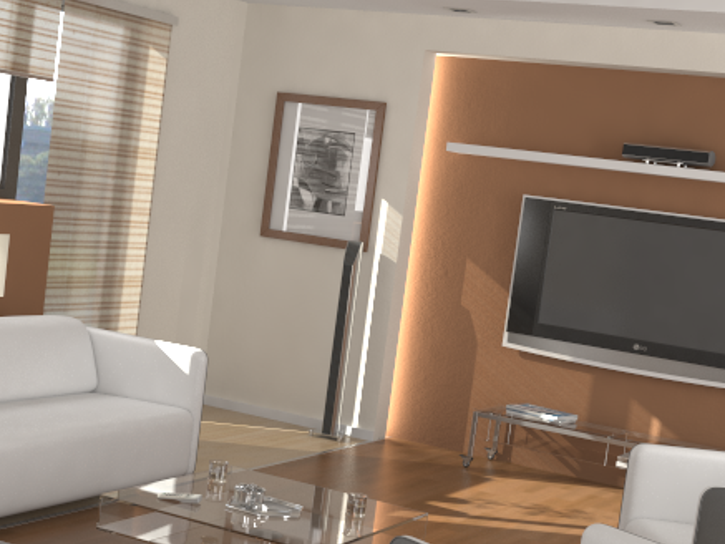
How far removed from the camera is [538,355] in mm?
8536

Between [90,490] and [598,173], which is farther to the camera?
[598,173]

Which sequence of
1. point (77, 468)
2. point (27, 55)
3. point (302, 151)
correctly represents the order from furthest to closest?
1. point (302, 151)
2. point (27, 55)
3. point (77, 468)

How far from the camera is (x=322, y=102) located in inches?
349

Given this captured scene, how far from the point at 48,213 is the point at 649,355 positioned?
3336 mm

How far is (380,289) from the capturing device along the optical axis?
28.6 feet

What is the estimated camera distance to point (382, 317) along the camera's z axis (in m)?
8.70

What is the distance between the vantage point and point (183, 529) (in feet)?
17.6

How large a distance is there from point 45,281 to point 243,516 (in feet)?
9.14

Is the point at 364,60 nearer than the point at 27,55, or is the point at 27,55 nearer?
the point at 27,55

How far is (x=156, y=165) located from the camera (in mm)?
8481

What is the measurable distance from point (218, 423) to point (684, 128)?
123 inches

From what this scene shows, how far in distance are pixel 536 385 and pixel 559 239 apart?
860 millimetres

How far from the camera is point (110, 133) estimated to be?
26.3 ft

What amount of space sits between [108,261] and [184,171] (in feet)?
2.86

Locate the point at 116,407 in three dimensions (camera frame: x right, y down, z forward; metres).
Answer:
(-1.11, 0.61, 6.58)

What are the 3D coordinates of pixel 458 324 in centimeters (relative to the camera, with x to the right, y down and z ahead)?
(57, 31, 876)

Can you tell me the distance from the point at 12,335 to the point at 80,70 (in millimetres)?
1794

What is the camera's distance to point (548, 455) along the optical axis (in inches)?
335

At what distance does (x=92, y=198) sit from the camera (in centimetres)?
794

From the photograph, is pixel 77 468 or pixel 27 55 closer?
pixel 77 468

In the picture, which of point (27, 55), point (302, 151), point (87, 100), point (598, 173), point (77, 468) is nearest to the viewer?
point (77, 468)

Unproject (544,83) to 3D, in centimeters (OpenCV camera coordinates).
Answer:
(104, -107, 852)
